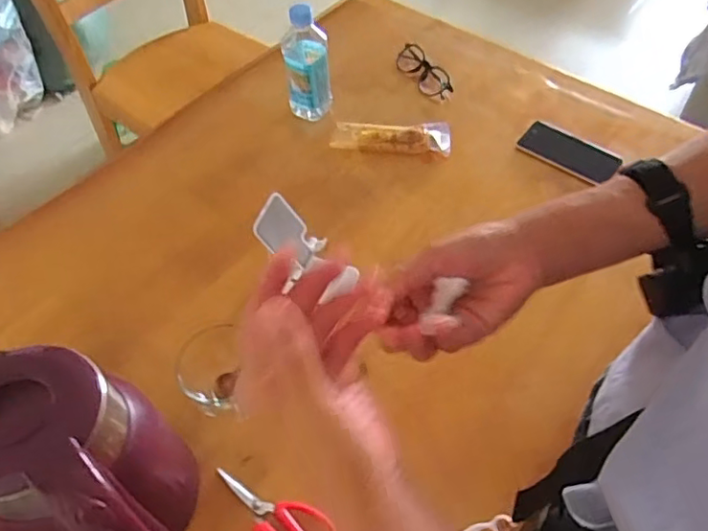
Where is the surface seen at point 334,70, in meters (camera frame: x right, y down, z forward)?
(-0.034, -0.354, 1.060)

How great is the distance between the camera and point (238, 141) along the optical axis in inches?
37.01

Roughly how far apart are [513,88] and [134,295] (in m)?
0.718

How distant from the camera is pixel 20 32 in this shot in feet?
7.275

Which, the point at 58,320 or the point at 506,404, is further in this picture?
the point at 58,320

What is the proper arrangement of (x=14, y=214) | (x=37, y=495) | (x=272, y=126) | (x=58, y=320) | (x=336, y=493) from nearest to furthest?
(x=336, y=493)
(x=37, y=495)
(x=58, y=320)
(x=272, y=126)
(x=14, y=214)

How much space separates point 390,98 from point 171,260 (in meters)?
0.473

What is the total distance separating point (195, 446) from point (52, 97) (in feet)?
7.598

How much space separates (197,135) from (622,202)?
71.7cm

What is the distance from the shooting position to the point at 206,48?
5.545ft

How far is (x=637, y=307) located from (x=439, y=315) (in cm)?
38.3

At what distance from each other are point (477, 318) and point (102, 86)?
5.022ft

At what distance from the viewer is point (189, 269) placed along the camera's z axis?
2.654 feet

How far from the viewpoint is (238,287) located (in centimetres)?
76.5

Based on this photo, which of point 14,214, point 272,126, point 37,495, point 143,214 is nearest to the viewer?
point 37,495

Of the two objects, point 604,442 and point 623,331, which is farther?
point 623,331

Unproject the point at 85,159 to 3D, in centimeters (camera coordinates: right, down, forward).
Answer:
(-109.6, -43.5, 246.0)

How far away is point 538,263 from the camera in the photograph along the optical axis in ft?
1.329

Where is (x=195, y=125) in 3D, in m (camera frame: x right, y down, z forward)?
(-0.255, -0.228, 0.961)

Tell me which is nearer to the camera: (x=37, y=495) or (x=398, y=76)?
(x=37, y=495)

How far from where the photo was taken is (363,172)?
0.908 meters

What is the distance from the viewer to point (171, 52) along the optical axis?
1692mm

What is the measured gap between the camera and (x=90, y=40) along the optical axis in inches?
93.16
